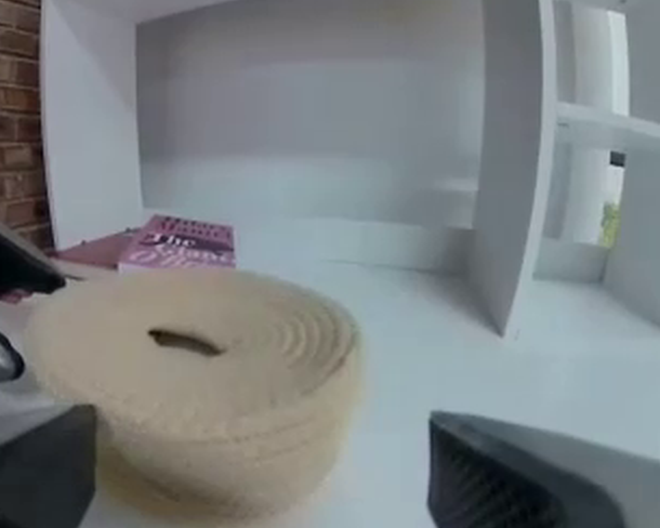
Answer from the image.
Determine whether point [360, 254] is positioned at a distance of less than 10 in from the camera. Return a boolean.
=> False
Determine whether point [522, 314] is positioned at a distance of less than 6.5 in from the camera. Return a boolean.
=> False
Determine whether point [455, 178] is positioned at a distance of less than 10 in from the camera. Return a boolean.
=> False
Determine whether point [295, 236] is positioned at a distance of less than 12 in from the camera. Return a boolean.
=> False
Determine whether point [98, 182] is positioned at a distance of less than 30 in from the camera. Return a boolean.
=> True
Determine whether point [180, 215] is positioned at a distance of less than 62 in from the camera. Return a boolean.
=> True
